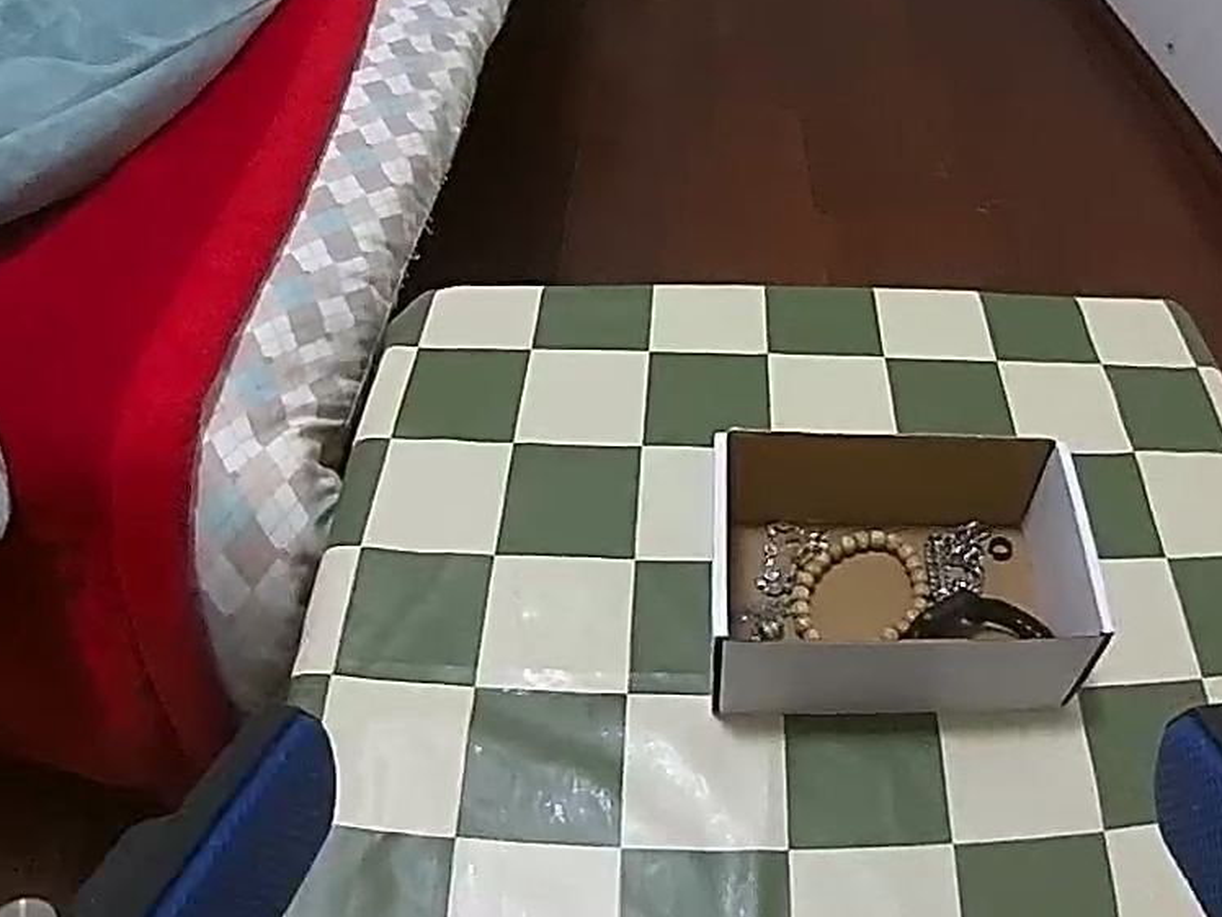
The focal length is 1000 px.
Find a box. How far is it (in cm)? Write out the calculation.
Position in the image: (909, 484)
Endpoints: (912, 437), (912, 711)
Size in pixels = 711 - 437 = 274 px
True size ≈ 13.2 cm
Distance from the camera = focal length · true size / size in pixels = 1000 · 13.2 / 274 = 48.2 cm
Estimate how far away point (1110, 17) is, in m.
1.894
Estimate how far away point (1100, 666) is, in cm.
46.7
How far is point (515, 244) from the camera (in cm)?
135.3
